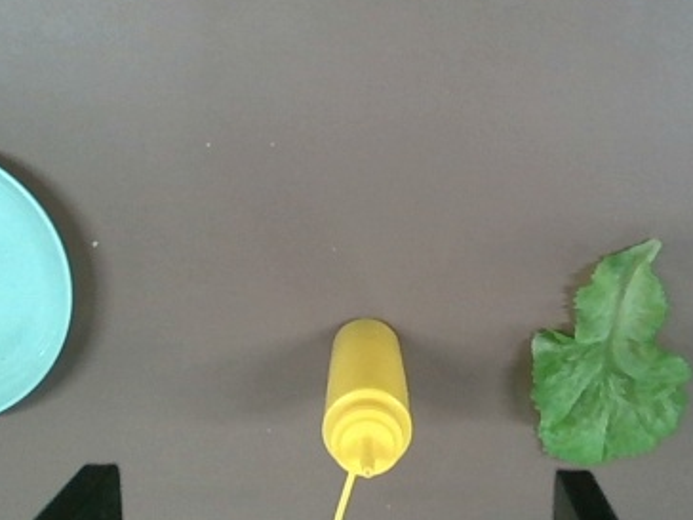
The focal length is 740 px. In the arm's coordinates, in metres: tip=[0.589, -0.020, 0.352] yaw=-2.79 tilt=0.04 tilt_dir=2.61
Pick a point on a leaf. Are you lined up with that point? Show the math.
Leaf: pixel (606, 385)
Where the gripper would land: (360, 231)
Gap right in the image ≈ 0.175 m
Gap up in the image ≈ -0.116 m
Image right, in the arm's axes = (cos(yaw), sin(yaw)) = (cos(-2.79), sin(-2.79)) = (-0.939, -0.344)
Image up, in the arm's axes = (-sin(yaw), cos(yaw)) = (0.344, -0.939)
Move = gap right × image right + gap up × image up = 0.175 × (-0.939, -0.344) + (-0.116) × (0.344, -0.939) = (-0.204, 0.049) m
Target = tip + move = (0.589, -0.020) + (-0.204, 0.049) = (0.385, 0.029) m
Length of the move = √((-0.204)² + 0.049²) = 0.210 m
Lined up (within 0.02 m)? 0.210 ≥ 0.02, so no
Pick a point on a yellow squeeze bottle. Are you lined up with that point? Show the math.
Yellow squeeze bottle: pixel (364, 425)
Where the gripper would land: (360, 231)
Gap right in the image ≈ 0.002 m
Gap up in the image ≈ -0.079 m
Image right, in the arm's axes = (cos(yaw), sin(yaw)) = (cos(-2.79), sin(-2.79)) = (-0.939, -0.344)
Image up, in the arm's axes = (-sin(yaw), cos(yaw)) = (0.344, -0.939)
Move = gap right × image right + gap up × image up = 0.002 × (-0.939, -0.344) + (-0.079) × (0.344, -0.939) = (-0.029, 0.073) m
Target = tip + move = (0.589, -0.020) + (-0.029, 0.073) = (0.560, 0.053) m
Length of the move = √((-0.029)² + 0.073²) = 0.079 m
Lined up (within 0.02 m)? 0.079 ≥ 0.02, so no
